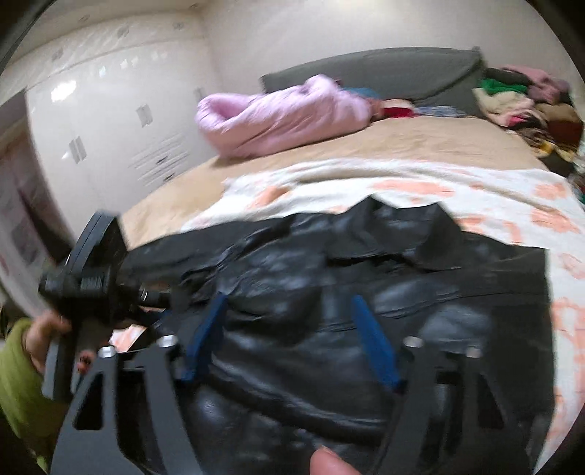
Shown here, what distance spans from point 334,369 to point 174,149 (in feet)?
8.260

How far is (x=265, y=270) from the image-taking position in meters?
0.309

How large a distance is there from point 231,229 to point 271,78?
89.01 inches

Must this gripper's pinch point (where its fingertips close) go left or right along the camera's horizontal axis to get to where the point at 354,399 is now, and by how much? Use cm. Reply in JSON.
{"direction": "right", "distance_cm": 5.1}

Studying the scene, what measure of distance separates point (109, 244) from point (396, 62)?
2109 mm

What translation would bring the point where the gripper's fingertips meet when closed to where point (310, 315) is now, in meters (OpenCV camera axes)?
(0.020, 0.045, 0.104)

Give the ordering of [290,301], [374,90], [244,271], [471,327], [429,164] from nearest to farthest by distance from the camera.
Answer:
[471,327] → [290,301] → [244,271] → [429,164] → [374,90]

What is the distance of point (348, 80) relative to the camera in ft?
5.095

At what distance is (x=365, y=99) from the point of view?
113.0 cm

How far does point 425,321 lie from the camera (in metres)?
0.179

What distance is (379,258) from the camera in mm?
266

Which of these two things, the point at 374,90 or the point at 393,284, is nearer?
the point at 393,284

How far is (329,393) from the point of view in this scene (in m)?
0.153

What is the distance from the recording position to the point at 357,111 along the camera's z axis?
1035 mm

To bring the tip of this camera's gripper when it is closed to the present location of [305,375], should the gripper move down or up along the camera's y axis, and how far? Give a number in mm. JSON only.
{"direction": "down", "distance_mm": 85}

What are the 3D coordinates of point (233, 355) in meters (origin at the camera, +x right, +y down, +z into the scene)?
(-0.059, 0.119, 0.203)

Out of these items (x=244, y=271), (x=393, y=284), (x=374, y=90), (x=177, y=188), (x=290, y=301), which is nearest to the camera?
(x=393, y=284)

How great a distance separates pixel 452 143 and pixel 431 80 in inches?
45.70

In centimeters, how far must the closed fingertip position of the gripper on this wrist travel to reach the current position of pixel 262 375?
10.7

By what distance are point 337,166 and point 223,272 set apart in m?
0.383

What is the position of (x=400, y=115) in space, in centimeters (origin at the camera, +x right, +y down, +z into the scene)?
(76.3, -86.2, 125.0)

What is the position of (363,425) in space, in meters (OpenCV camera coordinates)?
(0.056, 0.143, 0.121)

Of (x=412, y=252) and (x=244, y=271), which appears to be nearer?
(x=412, y=252)

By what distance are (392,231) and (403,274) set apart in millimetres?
84

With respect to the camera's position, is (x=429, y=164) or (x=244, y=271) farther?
(x=429, y=164)

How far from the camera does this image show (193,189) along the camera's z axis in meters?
0.890

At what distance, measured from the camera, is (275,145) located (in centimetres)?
98.6
